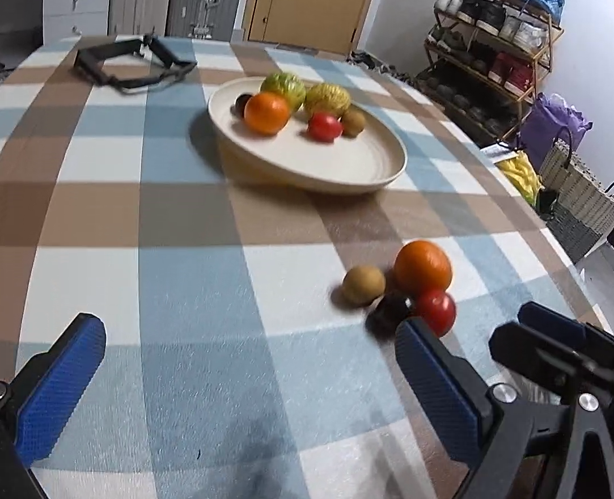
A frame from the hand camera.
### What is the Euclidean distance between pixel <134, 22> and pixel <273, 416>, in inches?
Approx. 82.0 in

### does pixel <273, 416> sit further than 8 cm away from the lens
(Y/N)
Y

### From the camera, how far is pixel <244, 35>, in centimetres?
Approx. 255.5 cm

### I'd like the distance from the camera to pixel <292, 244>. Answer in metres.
Approx. 0.290 m

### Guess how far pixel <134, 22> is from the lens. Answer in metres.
Approx. 1.471 m

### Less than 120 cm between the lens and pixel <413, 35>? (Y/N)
N

